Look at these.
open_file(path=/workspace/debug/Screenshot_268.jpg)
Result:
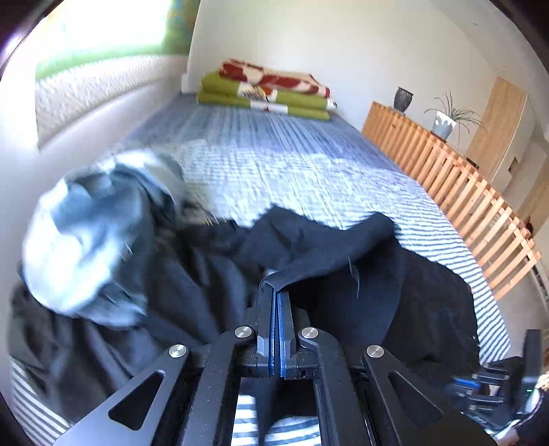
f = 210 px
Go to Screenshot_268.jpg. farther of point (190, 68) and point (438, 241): Point (190, 68)
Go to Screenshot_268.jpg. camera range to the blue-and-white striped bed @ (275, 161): 61 centimeters
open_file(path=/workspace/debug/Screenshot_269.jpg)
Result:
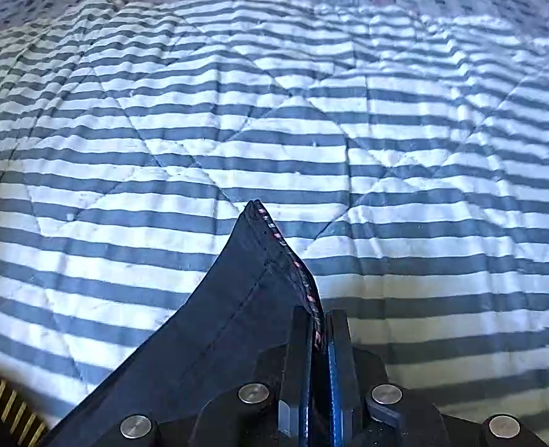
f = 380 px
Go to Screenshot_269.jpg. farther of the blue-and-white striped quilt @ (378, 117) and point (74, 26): Point (74, 26)
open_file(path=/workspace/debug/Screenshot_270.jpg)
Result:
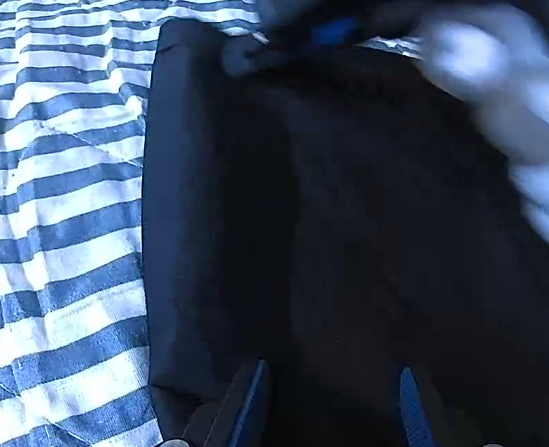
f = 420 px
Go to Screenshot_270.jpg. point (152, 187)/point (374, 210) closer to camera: Point (152, 187)
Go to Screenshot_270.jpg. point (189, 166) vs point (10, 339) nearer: Point (10, 339)
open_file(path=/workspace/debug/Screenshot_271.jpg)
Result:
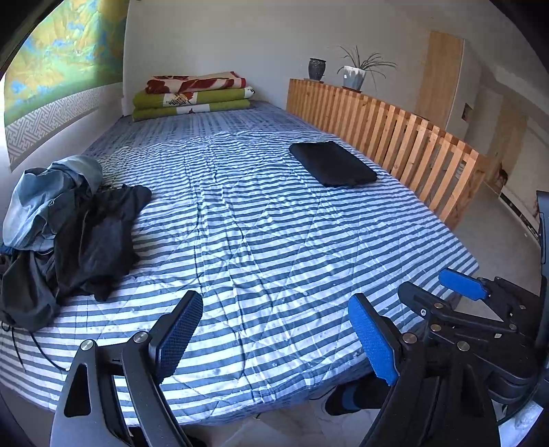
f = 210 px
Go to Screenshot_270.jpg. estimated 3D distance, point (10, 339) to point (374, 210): 14 centimeters
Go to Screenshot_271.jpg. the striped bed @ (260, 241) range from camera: 39 centimeters
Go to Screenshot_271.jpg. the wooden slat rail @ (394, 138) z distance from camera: 67 centimeters
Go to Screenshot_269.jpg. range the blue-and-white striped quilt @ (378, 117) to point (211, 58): 15 centimeters
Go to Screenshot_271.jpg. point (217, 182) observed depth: 53 centimeters
